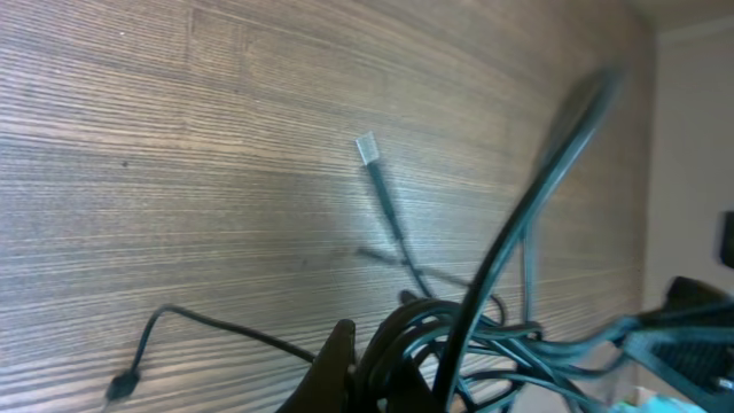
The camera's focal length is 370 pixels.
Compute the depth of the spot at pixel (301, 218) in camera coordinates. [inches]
11.7 in

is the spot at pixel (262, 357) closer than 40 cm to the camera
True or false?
True

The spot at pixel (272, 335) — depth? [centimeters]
28.6 cm

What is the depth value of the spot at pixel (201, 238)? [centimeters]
25.2 cm

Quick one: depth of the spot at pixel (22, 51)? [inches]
7.6 in

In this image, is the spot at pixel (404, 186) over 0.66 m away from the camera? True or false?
False

